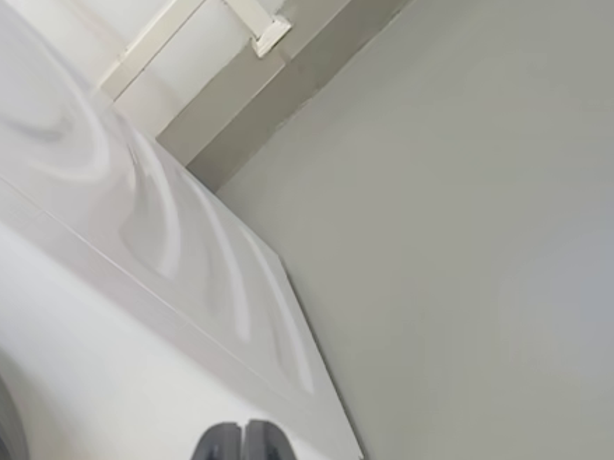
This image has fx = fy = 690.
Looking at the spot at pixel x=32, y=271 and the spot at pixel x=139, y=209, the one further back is the spot at pixel x=139, y=209.
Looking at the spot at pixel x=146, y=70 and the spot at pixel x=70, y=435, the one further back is the spot at pixel x=146, y=70.
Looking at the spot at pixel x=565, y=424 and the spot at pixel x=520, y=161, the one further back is the spot at pixel x=520, y=161.
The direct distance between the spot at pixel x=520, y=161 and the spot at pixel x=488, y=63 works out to 18.7 cm.
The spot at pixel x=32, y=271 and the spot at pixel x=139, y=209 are 17.3 cm apart.
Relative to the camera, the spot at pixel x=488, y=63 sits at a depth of 84.5 cm.
